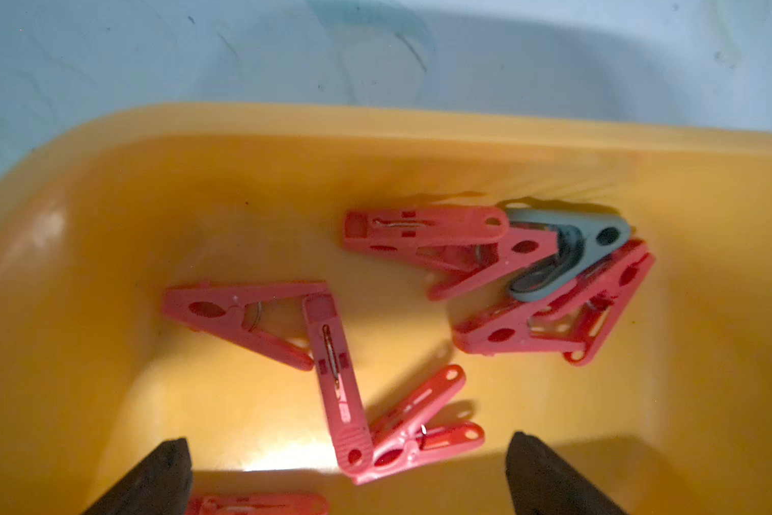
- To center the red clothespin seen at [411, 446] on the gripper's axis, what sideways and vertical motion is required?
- You'd move 2.5 cm right and 3.9 cm down.
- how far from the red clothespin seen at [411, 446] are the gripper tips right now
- It measures 5.2 cm.
